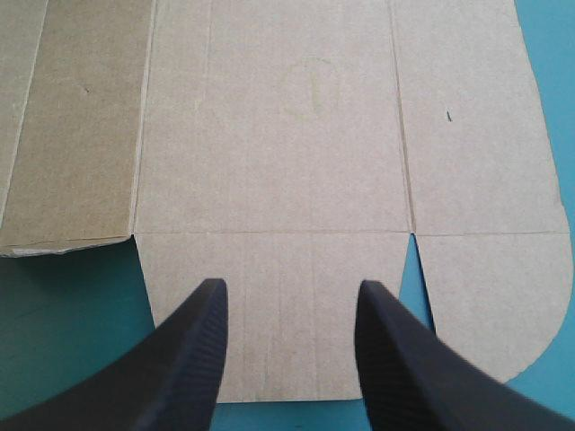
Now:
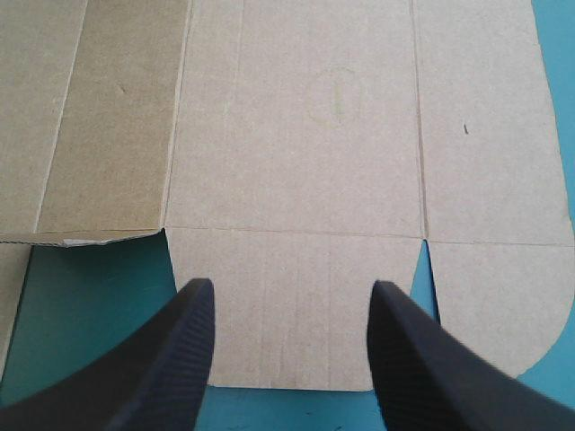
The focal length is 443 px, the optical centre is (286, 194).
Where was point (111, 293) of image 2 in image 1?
[79, 307]
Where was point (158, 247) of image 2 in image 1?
[127, 255]
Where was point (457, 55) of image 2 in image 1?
[436, 40]
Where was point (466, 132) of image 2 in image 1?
[450, 119]
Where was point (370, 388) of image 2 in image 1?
[361, 394]
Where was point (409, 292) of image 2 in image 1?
[398, 290]
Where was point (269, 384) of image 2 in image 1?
[253, 397]
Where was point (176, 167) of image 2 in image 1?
[145, 169]
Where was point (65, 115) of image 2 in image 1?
[24, 120]
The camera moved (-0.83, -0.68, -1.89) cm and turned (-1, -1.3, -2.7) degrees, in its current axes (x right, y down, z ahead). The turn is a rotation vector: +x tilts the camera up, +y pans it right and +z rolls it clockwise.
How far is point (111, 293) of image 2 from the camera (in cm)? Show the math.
Match in image 1: (79, 307)
Lens distortion: small
Corrected for the turn = (79, 307) rotated by (1, 1.3, 2.7) degrees = (87, 288)
Shift in x = 87 - 111 = -24 px
Pixels from centre = 87 - 286 = -199 px
Depth = (focal length * move right - pixels from centre * move ahead) / shift = (443 * (-0.83) - (-199) * (-1.89)) / (-24) = (-367.69 - 376.11) / (-24) = -743.8 / (-24) = 31.0 cm
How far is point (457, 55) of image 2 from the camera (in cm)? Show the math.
Match in image 1: (436, 40)
Lens distortion: small
Corrected for the turn = (436, 40) rotated by (1, 1.3, 2.7) degrees = (456, 38)
Shift in y = 38 - 55 = -17 px
Pixels from centre = 38 - 194 = -156 px
Depth = (focal length * move down - pixels from centre * move ahead) / shift = (443 * (-0.68) - (-156) * (-1.89)) / (-17) = (-301.24 - 294.84) / (-17) = -596.08 / (-17) = 35.1 cm
